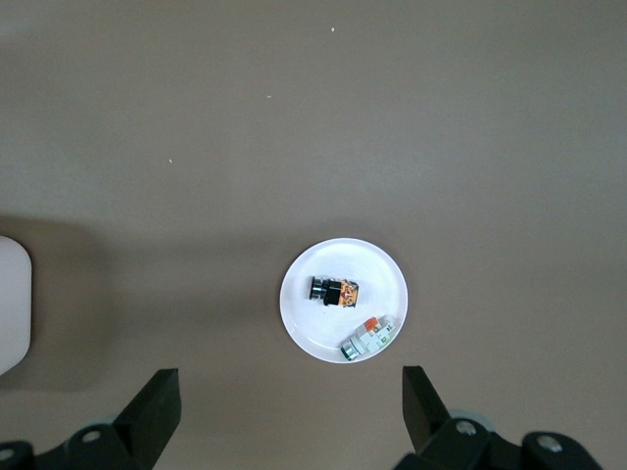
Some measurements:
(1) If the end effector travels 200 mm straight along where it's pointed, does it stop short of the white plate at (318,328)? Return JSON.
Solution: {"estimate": true}
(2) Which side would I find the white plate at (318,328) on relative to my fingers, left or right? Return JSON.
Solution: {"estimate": "right"}
